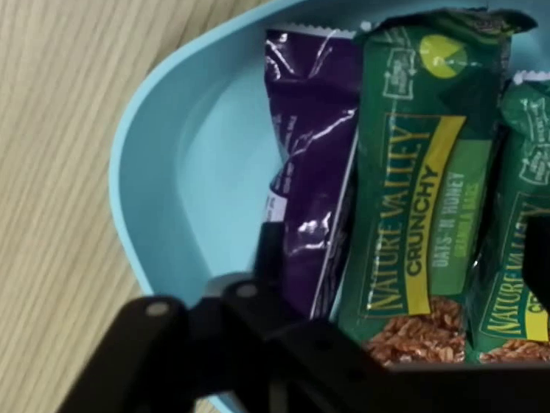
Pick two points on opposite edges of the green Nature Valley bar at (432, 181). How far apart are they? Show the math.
Actual size ≈ 9.9 cm
Opposite edges: (421, 314), (447, 9)
Apparent size = √((447 − 421)² + (314 − 9)²) = 306 px
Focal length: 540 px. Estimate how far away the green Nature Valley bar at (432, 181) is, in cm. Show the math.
Distance from the camera = focal length × actual size / apparent size = 540 × 9.9 / 306 = 17.5 cm
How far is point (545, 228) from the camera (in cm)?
15.3
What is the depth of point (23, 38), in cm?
20.5
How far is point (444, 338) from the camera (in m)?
0.191
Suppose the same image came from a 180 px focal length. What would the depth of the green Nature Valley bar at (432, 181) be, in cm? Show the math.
Distance from the camera = focal length × actual size / apparent size = 180 × 9.9 / 306 = 5.8 cm
